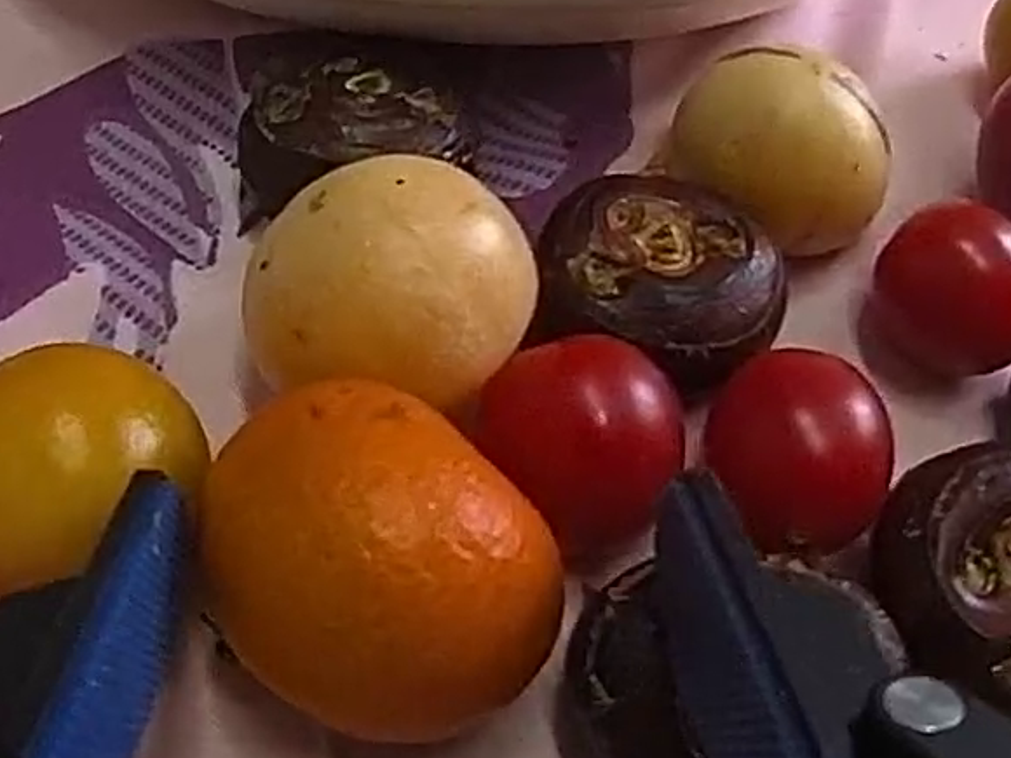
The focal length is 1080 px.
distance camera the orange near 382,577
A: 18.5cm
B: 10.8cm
B: 10.8cm
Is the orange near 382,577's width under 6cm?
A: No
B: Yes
B: Yes
